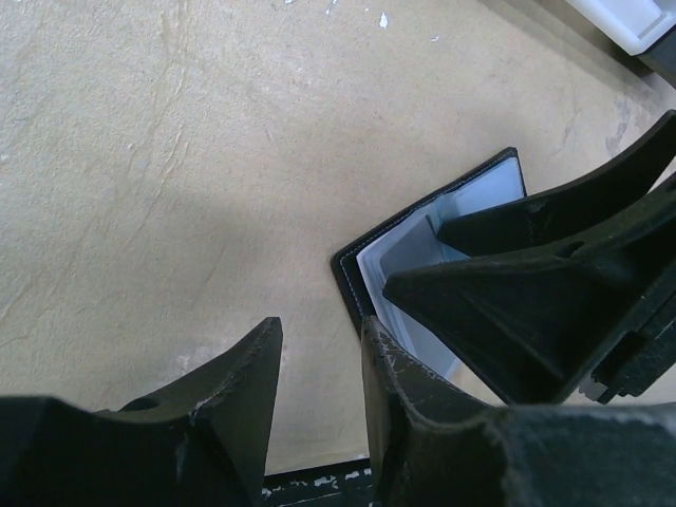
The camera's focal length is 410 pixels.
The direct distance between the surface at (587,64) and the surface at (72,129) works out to 35.5 cm.
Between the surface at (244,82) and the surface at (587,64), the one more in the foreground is the surface at (244,82).
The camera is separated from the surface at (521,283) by 14.6 cm.
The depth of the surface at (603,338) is 13.1 cm.
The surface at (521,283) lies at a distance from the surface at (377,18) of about 14.8 cm.
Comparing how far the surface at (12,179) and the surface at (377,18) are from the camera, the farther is the surface at (377,18).
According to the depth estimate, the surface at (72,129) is 13.7 cm from the camera.
